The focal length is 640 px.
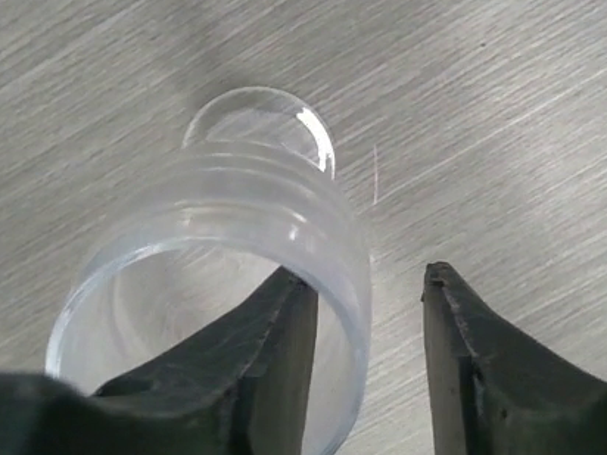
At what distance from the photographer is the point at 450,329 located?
99 millimetres

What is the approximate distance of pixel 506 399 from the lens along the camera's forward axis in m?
0.065

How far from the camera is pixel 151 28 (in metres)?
0.277

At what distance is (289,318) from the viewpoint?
0.357 ft

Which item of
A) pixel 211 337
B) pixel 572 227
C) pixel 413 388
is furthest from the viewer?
pixel 413 388

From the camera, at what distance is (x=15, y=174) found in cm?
29.8

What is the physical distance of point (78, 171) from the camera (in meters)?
0.297

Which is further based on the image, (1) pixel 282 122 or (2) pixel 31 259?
(2) pixel 31 259

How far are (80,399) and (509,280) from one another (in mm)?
288

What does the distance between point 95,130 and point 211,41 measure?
6.5 cm

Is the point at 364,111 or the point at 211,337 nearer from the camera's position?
the point at 211,337

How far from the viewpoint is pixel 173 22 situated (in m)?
0.276

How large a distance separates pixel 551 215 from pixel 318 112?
12.2cm

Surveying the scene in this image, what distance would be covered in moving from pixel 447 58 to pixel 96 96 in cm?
15.5

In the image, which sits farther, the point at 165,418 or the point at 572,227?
the point at 572,227

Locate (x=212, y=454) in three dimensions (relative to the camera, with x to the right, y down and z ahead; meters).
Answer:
(-0.008, 0.022, 0.064)

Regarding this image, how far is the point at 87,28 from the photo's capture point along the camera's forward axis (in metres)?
0.278

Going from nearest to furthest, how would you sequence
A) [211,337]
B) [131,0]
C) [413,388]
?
[211,337], [131,0], [413,388]

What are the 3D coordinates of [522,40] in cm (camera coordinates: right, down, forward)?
(9.8, -8.4, 27.2)

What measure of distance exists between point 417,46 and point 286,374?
0.669ft

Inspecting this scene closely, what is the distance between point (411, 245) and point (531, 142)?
0.074 m

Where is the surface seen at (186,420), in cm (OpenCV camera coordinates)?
(-0.9, 1.6, 5.5)

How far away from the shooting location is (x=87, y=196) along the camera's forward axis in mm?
300
